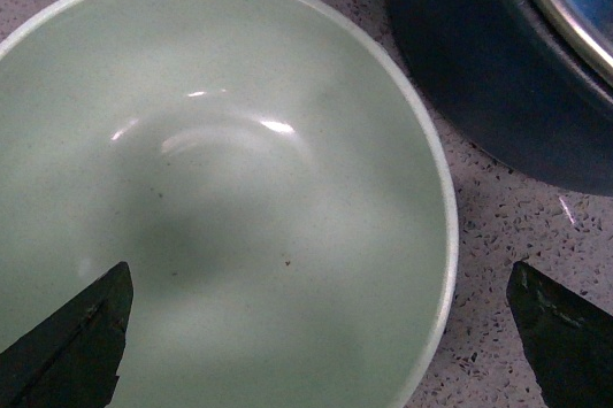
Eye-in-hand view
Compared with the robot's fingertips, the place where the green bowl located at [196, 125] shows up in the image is higher.
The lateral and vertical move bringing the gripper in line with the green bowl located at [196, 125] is 1.4 inches left and 0.0 inches up.
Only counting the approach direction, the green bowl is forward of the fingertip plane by 3.0 inches.
